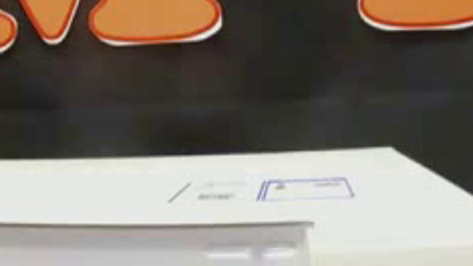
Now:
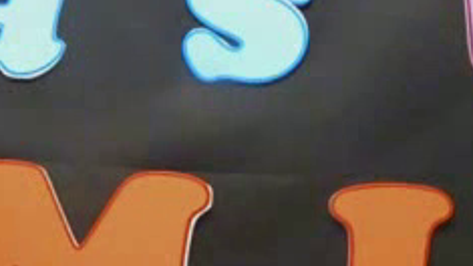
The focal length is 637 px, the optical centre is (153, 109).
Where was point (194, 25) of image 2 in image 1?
out of view
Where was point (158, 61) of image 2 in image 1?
out of view
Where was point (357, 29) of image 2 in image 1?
out of view
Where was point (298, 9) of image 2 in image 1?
out of view
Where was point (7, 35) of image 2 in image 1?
out of view
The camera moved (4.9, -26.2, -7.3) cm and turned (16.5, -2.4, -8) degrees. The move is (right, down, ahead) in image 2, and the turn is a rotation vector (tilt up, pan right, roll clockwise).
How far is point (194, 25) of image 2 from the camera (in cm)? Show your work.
Same point in image 1: out of view, so can't triangulate
Estimated depth ≈ 90.9 cm
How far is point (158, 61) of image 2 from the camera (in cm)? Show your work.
Same point in image 1: out of view, so can't triangulate
Estimated depth ≈ 90.1 cm
